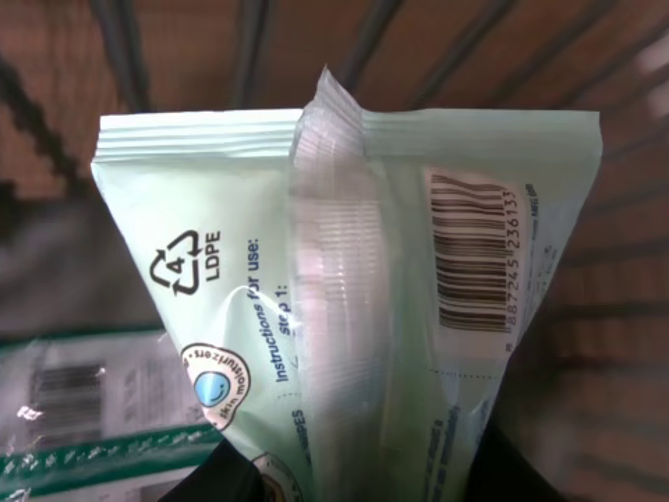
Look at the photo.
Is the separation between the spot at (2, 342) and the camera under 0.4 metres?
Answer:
yes
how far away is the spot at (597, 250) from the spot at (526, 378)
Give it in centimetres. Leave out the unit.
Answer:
10.1
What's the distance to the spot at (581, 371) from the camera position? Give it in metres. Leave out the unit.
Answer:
0.300
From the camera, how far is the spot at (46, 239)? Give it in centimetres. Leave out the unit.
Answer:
25.1
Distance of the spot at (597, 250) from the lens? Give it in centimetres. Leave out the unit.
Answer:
29.6
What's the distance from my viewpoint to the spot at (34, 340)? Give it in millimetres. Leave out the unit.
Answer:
238
